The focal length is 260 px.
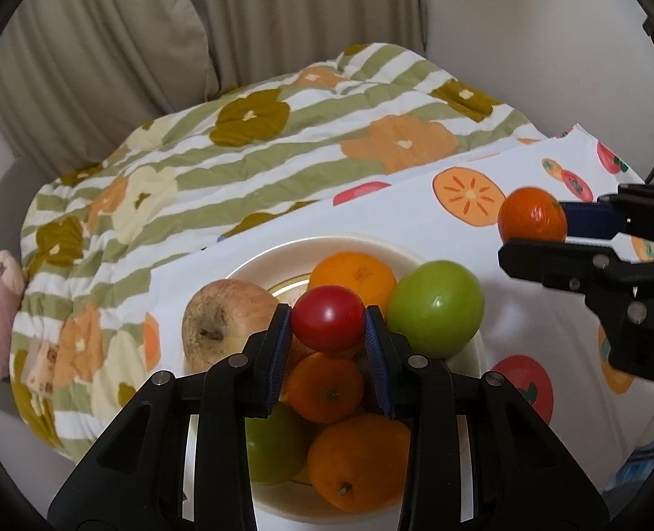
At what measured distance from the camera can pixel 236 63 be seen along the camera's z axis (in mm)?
808

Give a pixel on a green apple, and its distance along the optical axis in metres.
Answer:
[436, 308], 0.115 metres

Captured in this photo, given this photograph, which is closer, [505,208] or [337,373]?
[505,208]

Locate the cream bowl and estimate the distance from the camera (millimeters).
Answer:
(262, 261), 192 millimeters

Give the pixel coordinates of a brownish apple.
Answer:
[225,321]

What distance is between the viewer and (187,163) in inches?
24.36

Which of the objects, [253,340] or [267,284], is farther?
[267,284]

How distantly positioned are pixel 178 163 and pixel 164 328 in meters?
0.61

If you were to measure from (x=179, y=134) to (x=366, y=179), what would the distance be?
2.363 feet

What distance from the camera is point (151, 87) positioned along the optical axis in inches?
27.28

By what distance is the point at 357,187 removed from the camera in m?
0.28

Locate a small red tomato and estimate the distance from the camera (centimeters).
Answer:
[327,317], 10.6 centimeters

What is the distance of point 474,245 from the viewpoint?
0.680 ft

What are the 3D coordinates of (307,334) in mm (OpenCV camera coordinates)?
(-8, 29, 107)

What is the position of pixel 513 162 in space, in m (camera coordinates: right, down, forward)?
(0.241, -0.127, 0.253)

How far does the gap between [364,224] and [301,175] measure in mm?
353

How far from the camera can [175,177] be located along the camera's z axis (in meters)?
0.58

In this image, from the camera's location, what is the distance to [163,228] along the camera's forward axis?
530mm

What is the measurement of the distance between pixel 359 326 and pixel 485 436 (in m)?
0.07

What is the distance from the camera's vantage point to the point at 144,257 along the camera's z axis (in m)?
0.50

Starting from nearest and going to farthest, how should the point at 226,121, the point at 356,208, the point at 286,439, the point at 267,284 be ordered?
the point at 286,439 → the point at 267,284 → the point at 356,208 → the point at 226,121
